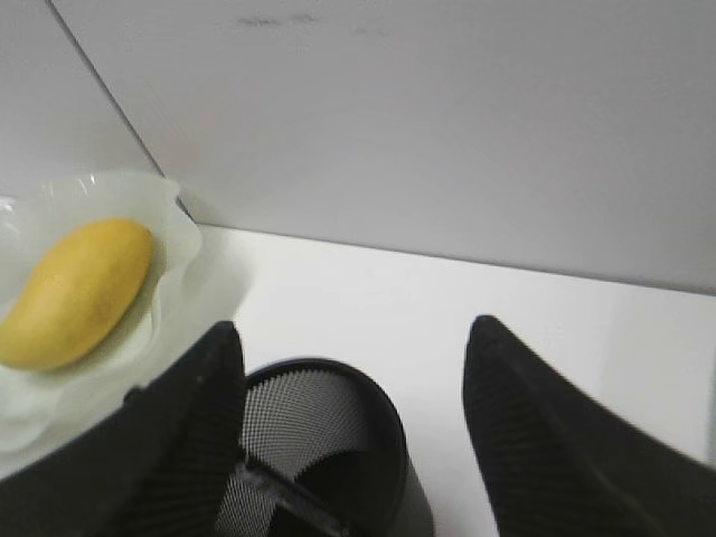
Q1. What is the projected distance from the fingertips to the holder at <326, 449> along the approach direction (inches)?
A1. 3.6

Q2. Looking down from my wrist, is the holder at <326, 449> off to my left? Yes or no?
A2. yes

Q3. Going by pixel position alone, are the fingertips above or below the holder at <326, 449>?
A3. above

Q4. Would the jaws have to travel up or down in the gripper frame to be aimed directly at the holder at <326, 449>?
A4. down

